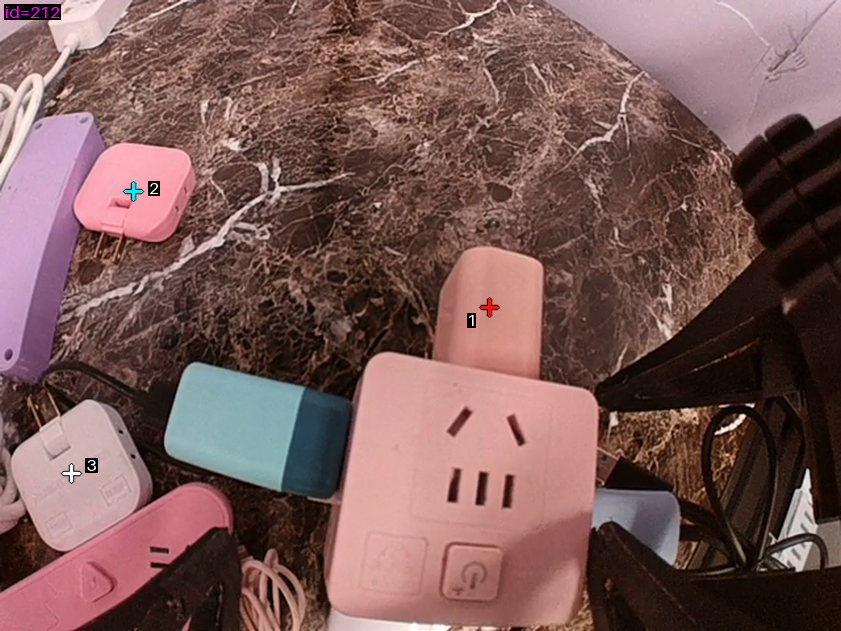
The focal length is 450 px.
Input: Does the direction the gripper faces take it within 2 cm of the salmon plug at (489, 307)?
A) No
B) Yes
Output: A
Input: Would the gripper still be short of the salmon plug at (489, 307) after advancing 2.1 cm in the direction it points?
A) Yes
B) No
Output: A
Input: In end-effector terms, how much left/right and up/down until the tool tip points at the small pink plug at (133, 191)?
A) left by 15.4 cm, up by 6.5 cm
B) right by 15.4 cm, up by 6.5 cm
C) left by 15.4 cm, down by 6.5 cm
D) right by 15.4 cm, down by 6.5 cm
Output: A
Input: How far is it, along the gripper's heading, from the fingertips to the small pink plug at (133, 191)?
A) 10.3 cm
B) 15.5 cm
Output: B
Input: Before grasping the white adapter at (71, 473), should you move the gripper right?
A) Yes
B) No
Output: B
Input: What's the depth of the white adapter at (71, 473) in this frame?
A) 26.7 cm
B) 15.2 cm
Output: B
